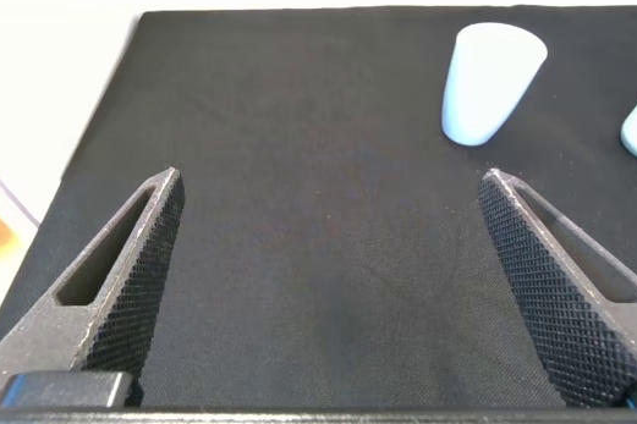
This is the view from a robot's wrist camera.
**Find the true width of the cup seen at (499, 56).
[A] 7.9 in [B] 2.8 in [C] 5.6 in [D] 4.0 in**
[B] 2.8 in

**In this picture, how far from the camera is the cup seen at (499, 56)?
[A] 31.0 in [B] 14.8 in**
[B] 14.8 in

